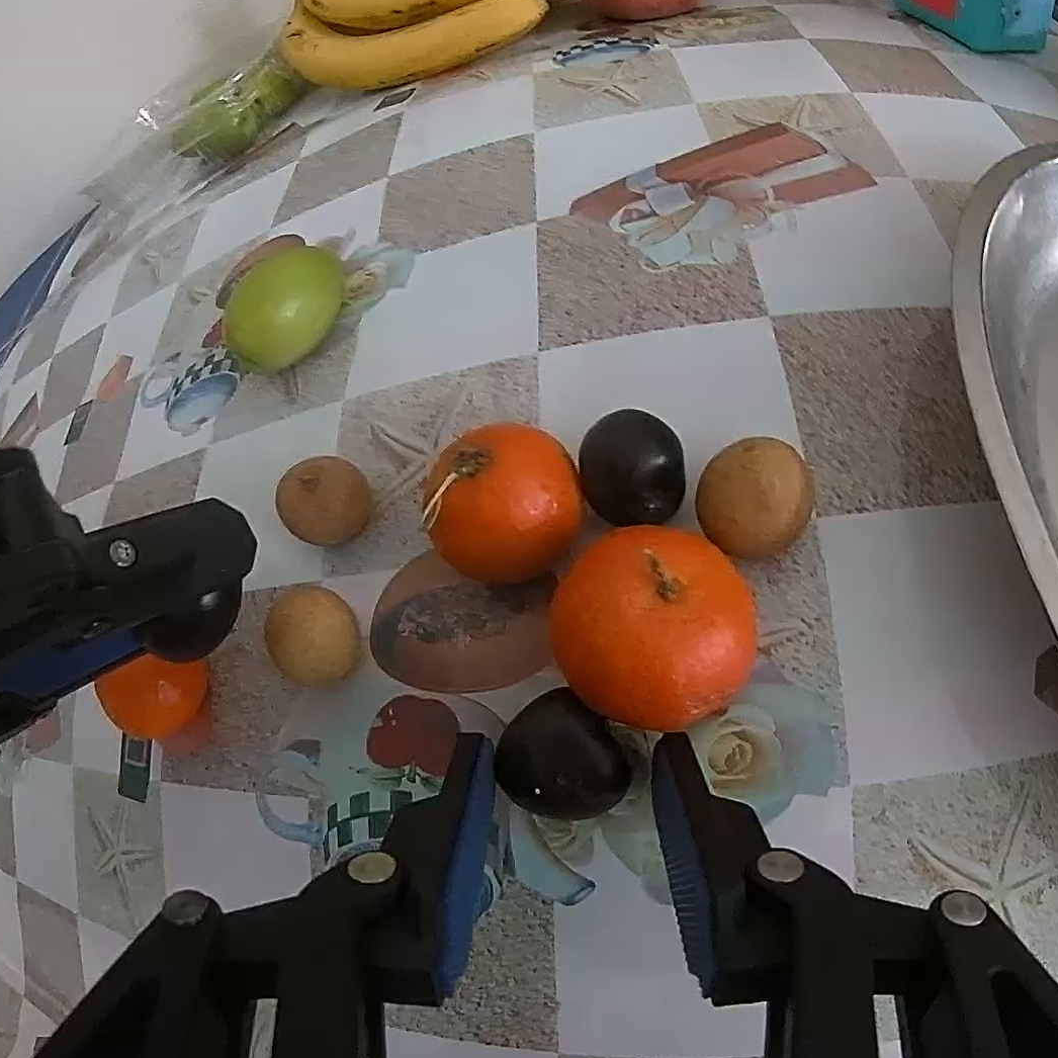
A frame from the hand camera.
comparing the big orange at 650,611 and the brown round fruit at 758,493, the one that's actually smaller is the brown round fruit.
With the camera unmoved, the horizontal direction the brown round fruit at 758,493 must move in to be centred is left.
